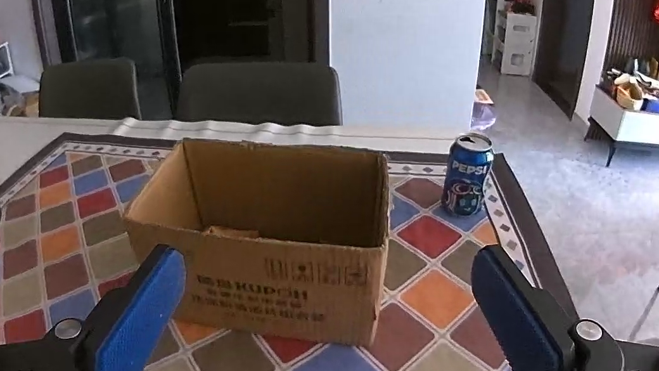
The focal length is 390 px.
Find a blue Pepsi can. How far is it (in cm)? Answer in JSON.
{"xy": [472, 155], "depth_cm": 49.0}
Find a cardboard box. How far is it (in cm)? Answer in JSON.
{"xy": [307, 278], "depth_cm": 30.3}
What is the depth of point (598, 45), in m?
2.093
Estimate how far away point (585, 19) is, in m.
2.425
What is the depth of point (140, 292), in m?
0.087
